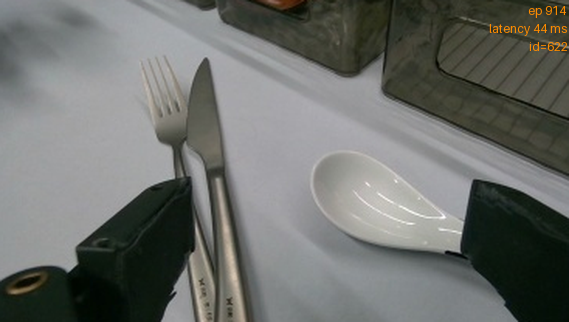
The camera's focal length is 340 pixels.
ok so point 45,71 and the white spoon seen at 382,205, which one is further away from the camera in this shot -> Point 45,71.
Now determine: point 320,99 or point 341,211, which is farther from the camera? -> Point 320,99.
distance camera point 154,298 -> 6.9 cm.
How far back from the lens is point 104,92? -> 25.5 cm.
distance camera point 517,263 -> 7.0 cm.
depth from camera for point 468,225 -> 8.4 cm.
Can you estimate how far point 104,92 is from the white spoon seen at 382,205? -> 21.8 cm.
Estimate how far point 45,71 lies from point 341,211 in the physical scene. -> 27.7 cm.
